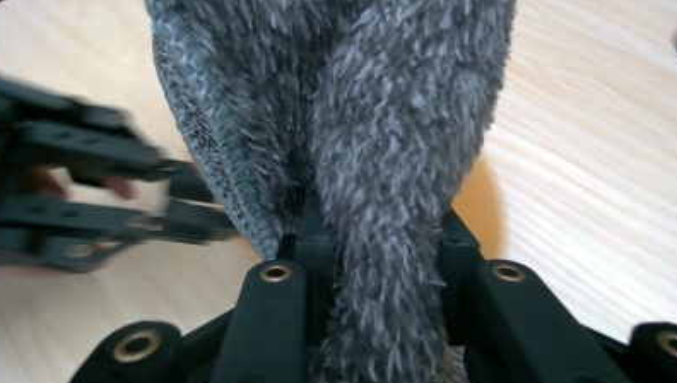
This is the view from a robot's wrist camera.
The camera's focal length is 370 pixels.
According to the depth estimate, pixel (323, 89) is 8.4 cm from the camera.
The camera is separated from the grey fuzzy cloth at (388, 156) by 7.5 cm.
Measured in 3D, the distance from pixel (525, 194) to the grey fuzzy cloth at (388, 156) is 19.7 cm.
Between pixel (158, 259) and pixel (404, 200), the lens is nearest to pixel (404, 200).
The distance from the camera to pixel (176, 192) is 17.3 cm.
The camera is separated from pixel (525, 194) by 23.7 cm.
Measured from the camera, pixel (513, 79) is 27.7 cm away.
